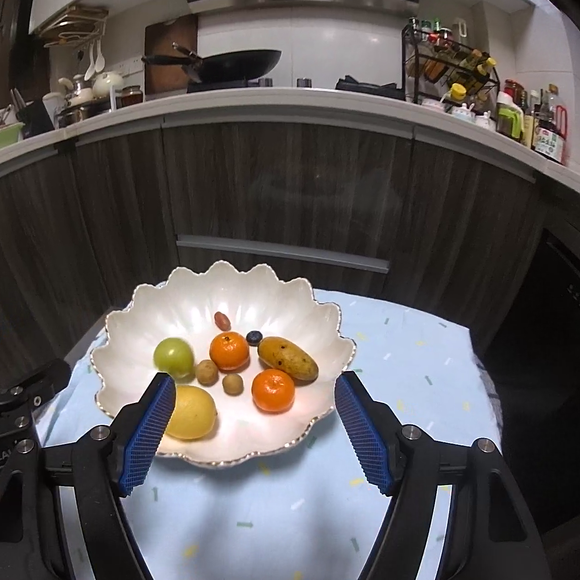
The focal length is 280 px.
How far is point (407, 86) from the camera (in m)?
0.701
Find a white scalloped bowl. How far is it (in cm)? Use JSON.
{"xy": [330, 322], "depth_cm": 32.3}
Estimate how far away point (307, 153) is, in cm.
54.2
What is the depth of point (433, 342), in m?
0.351
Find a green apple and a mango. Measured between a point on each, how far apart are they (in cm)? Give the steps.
Green apple: pixel (172, 357), depth ≈ 29.6 cm
Mango: pixel (287, 353), depth ≈ 29.2 cm
Gap across the image ≈ 12.5 cm
Depth gap = 29.6 − 29.2 = 0.4 cm
Total distance = √(gap across the image² + depth gap²) = √(12.5² + 0.4²) = 12.5 cm
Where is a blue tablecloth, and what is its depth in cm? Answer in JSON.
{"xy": [410, 352], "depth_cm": 34.7}
